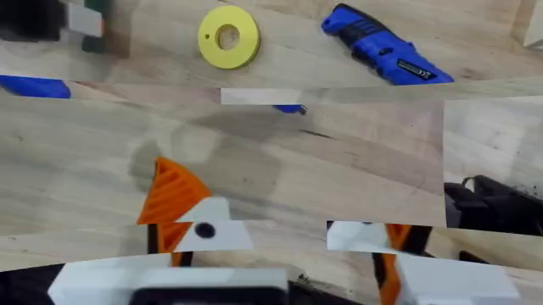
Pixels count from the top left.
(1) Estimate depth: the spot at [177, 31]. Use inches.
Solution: 18.5 inches
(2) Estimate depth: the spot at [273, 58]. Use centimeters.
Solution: 45.1 centimeters
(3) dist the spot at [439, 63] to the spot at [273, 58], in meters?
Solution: 0.225 meters
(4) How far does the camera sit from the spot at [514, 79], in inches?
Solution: 15.8 inches
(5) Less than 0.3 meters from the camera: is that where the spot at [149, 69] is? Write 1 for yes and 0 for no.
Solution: 0
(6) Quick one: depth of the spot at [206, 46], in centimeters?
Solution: 45.0 centimeters
